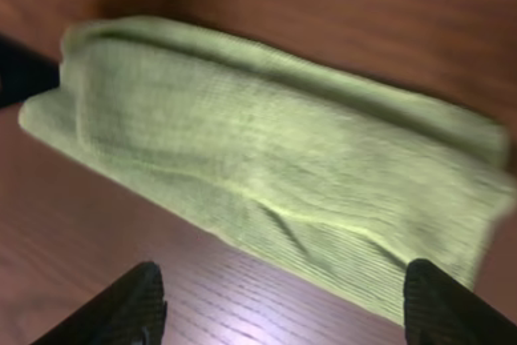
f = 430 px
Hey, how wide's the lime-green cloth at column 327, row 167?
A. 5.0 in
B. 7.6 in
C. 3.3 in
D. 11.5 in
A. 5.0 in

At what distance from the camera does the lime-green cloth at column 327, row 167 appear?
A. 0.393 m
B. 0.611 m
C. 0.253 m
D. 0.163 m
C. 0.253 m

